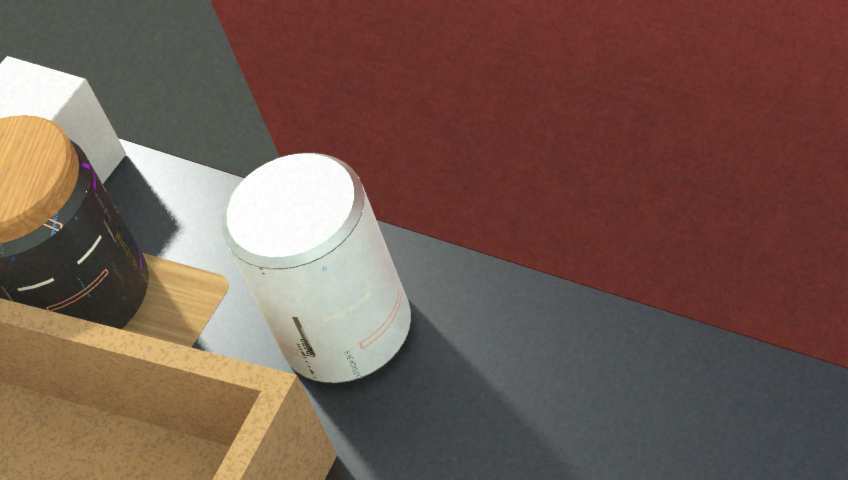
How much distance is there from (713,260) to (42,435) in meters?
0.682

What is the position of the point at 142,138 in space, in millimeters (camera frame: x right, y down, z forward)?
(-371, -134, 2265)

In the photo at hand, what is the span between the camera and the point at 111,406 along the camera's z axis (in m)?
0.931

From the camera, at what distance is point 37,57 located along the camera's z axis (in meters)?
2.415

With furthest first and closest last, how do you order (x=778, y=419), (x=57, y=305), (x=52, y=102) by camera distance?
1. (x=52, y=102)
2. (x=57, y=305)
3. (x=778, y=419)

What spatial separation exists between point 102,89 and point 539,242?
0.970 m

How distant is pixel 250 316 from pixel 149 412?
0.275 ft

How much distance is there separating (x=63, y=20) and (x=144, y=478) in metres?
1.648

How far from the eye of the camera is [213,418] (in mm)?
885

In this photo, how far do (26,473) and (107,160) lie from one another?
0.705 ft

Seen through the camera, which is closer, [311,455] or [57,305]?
[311,455]

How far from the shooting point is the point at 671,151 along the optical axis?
1.353m

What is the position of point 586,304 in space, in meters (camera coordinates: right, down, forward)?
(0.086, 0.034, 0.915)

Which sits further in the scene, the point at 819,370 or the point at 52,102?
the point at 52,102

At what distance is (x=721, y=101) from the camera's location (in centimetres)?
127.3

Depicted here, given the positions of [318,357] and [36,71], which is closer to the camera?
[318,357]

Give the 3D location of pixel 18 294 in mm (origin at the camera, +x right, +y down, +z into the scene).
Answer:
(-218, 29, 923)

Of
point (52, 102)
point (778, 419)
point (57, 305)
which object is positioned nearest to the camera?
point (778, 419)

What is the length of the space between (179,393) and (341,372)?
87 millimetres

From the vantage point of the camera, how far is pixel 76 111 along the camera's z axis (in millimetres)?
1013

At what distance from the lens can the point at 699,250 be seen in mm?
1443

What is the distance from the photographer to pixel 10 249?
89.7cm

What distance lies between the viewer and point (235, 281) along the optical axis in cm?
98.1
